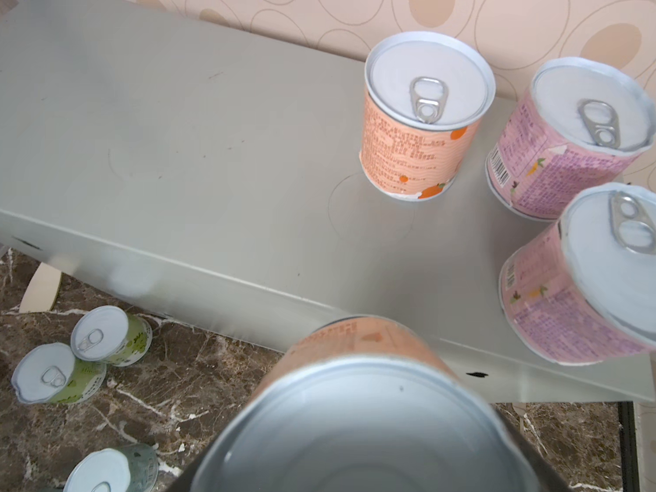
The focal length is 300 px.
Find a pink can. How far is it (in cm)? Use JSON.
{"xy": [620, 283], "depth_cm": 12.5}
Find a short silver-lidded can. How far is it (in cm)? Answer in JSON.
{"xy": [111, 334], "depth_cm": 42.9}
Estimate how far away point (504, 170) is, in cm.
20.0
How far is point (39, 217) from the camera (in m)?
0.182
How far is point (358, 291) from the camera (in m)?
0.179
